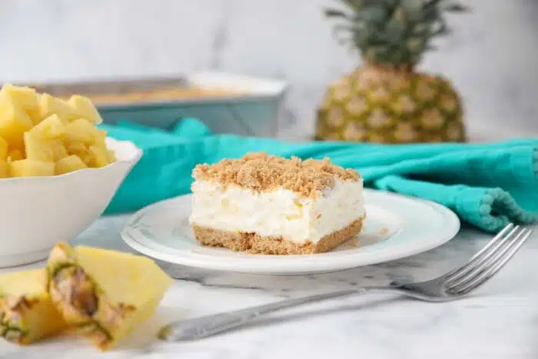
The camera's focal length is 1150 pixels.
So how far is the metal baking pan at (184, 100) from the silver fork at (416, 291)?
a. 9.9 centimeters b. 91.6 centimeters c. 43.6 centimeters d. 20.8 centimeters
-> c
Give the true size of the square dessert slice along its longest axis.
a. 9.4 centimeters b. 6.3 centimeters c. 20.9 centimeters d. 14.0 centimeters
-> a
From end to end, how long is the white plate?
a. 36.0 centimeters b. 18.1 centimeters c. 9.1 centimeters
-> b
How do the graham cracker crust and the silver fork compare in size? Which is bigger?
a. the silver fork b. the graham cracker crust
-> a
Would you mind estimating how wide the pineapple wedge with skin at (104, 291) is?
a. 0.9 centimeters b. 1.6 centimeters c. 5.0 centimeters d. 2.8 centimeters
-> c
